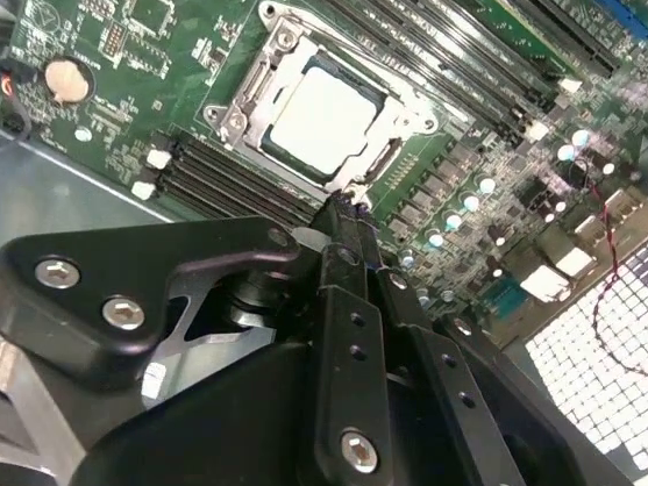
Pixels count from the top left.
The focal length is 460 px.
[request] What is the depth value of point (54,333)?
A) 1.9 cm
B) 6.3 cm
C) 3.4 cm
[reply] B) 6.3 cm
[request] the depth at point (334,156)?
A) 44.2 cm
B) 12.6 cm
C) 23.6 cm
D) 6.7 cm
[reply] C) 23.6 cm
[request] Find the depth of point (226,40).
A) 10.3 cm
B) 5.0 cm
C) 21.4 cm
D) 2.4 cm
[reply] C) 21.4 cm
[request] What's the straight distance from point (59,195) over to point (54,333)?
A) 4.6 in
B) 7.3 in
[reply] B) 7.3 in
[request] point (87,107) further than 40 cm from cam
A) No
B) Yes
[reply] A) No
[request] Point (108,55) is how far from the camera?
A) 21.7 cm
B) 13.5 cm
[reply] A) 21.7 cm
